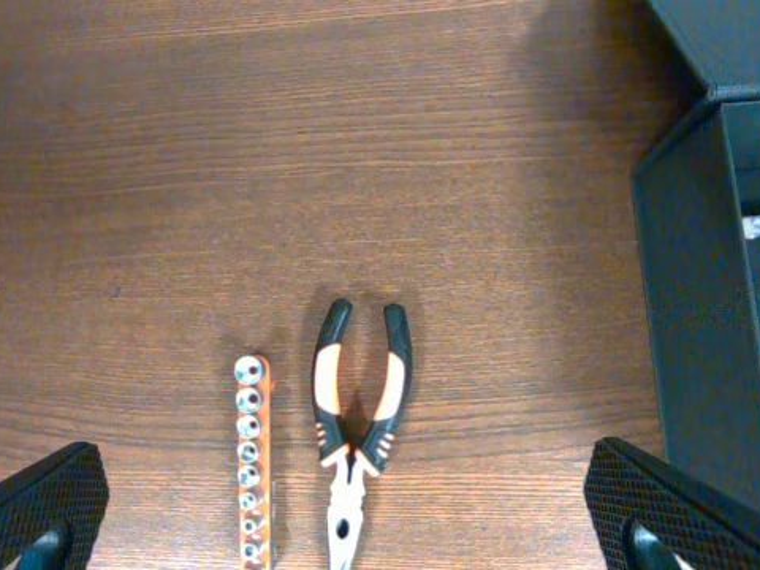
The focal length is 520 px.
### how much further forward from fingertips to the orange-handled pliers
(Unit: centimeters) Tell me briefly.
13.1 cm or so.

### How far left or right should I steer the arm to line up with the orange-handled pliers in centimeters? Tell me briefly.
About 0.9 cm right, I think.

